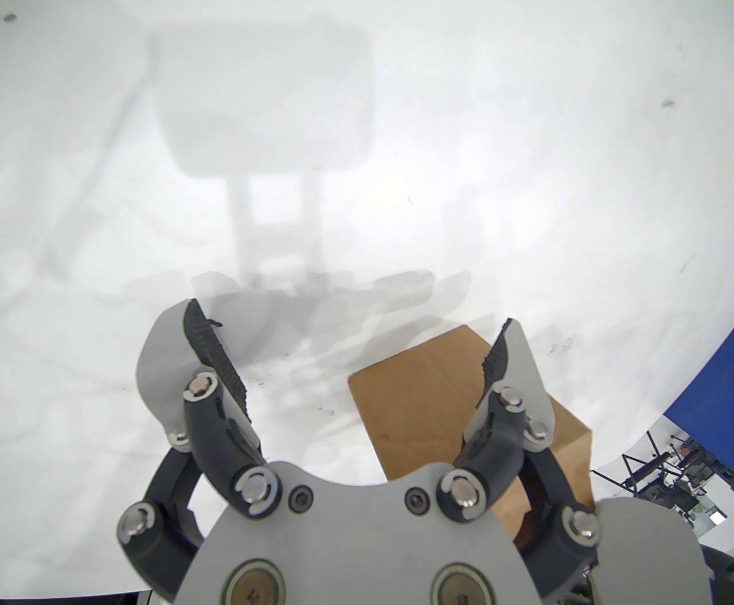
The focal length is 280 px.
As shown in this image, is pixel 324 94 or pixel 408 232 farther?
pixel 408 232

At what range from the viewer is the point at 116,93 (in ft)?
0.243

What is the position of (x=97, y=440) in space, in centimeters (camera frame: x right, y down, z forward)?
(-13.5, 6.8, 13.3)

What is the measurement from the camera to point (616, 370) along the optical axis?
27.1 centimetres

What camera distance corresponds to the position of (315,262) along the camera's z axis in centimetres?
12.0

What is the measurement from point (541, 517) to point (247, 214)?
0.130 m

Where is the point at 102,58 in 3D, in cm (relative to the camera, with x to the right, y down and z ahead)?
(-7.3, -7.2, 6.9)

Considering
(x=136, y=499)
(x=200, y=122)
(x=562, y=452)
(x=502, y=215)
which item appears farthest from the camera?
(x=136, y=499)

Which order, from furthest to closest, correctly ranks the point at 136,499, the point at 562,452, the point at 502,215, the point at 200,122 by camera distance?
the point at 136,499
the point at 502,215
the point at 562,452
the point at 200,122

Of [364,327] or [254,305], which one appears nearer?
[254,305]

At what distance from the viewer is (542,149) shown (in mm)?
123

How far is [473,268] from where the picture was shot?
0.147m

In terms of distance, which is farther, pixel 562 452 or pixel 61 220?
pixel 562 452

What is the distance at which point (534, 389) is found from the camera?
3.48 inches

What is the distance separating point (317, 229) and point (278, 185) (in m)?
0.022

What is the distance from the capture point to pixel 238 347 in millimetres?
130

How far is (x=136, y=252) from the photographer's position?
9.8 cm

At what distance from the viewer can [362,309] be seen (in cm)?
14.0

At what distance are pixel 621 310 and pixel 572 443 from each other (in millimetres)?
177

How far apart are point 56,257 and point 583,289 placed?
0.920 ft

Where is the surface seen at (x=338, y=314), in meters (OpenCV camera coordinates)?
(-0.009, 0.002, 0.137)

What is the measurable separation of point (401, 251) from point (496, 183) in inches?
2.14

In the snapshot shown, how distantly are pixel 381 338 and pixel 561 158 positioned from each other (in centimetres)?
12.8
